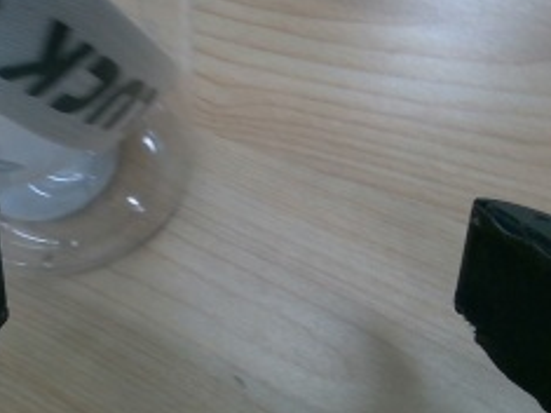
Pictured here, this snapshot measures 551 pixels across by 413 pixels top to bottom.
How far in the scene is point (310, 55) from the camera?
0.168 m

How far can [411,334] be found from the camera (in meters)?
0.125

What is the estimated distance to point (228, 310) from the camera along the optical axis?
12.2 cm

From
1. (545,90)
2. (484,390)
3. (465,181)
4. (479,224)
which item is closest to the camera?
(479,224)

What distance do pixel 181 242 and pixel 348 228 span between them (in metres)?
0.043

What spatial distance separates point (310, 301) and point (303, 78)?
73mm

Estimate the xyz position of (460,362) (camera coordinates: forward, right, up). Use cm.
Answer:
(12.3, 4.0, -3.5)

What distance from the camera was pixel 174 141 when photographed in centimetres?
14.5

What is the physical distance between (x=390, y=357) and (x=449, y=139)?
6.7cm

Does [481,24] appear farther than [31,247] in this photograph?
Yes

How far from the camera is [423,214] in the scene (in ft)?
0.465

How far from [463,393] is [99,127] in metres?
0.097

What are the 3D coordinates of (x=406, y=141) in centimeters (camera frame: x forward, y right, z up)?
(15.4, 3.7, 1.9)

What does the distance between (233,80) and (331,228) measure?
0.057 meters

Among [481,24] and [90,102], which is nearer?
[90,102]

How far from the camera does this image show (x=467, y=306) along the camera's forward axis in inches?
3.69

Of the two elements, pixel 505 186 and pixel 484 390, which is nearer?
pixel 484 390

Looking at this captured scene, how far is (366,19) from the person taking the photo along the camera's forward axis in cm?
18.0

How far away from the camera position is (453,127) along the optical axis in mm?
158

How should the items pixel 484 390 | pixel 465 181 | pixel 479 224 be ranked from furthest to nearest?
1. pixel 465 181
2. pixel 484 390
3. pixel 479 224

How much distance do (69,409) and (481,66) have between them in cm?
15.5

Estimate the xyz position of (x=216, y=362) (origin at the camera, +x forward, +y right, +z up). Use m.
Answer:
(0.116, -0.014, -0.035)

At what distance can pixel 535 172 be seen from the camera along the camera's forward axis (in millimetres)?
153
